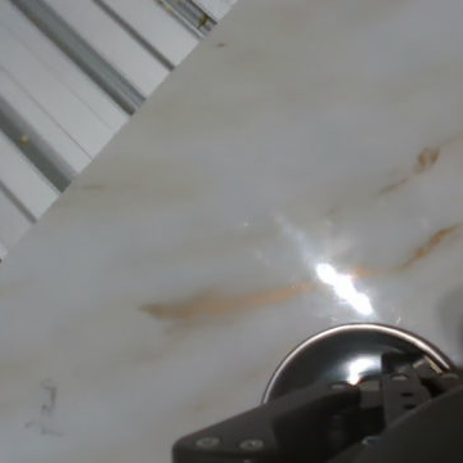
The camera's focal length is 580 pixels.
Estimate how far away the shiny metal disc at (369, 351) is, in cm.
22.0
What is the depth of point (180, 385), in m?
0.234
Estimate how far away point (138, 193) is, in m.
0.248
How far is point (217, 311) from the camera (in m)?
0.235
